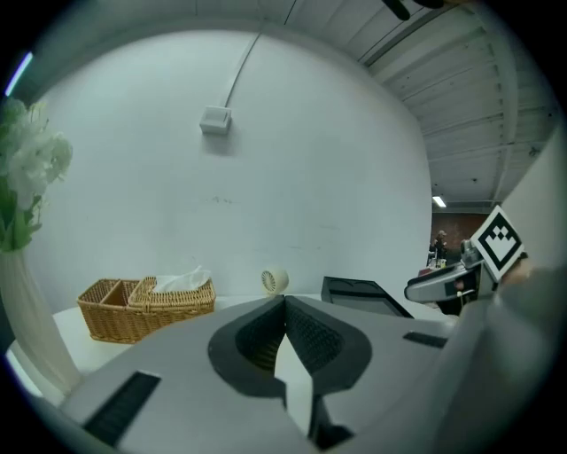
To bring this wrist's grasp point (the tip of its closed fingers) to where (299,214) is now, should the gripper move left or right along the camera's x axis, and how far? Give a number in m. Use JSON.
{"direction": "right", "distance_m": 0.053}

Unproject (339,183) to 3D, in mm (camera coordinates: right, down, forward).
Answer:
(242, -188, 519)

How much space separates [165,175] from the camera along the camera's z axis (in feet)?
1.07

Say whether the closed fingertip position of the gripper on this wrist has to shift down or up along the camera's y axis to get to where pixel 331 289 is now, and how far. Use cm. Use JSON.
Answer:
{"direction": "down", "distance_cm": 12.9}

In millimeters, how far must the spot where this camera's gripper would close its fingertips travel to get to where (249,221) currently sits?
339

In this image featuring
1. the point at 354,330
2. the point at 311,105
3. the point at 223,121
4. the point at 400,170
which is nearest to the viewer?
the point at 354,330

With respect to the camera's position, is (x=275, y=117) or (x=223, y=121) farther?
(x=275, y=117)

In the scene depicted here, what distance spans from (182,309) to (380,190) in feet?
2.96

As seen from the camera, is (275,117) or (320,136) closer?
(275,117)

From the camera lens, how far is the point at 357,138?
543 millimetres

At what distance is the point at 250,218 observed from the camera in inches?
16.57

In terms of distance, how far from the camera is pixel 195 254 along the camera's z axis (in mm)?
372

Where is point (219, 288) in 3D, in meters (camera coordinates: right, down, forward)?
(-0.207, 0.199, 0.397)

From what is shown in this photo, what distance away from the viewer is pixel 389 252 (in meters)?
0.67

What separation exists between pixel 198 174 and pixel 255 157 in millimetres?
191

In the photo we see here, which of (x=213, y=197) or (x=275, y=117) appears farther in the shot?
(x=275, y=117)

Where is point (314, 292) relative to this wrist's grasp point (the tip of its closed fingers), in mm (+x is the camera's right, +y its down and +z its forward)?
(123, 207, 398)

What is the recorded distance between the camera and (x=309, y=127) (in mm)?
462

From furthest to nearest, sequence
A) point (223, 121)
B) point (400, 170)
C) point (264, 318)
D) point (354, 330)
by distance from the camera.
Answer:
point (400, 170)
point (223, 121)
point (264, 318)
point (354, 330)

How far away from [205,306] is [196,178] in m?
0.36

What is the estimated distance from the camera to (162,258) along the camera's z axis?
1.106 feet

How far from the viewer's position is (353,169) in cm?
54.2

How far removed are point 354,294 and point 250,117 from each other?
2.262 feet

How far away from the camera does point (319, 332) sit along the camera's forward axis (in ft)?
0.21

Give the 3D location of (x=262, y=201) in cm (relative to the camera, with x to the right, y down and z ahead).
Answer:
(-6.3, -8.8, 42.9)

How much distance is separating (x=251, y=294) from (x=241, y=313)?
40.4 centimetres

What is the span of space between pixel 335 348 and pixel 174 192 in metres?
0.49
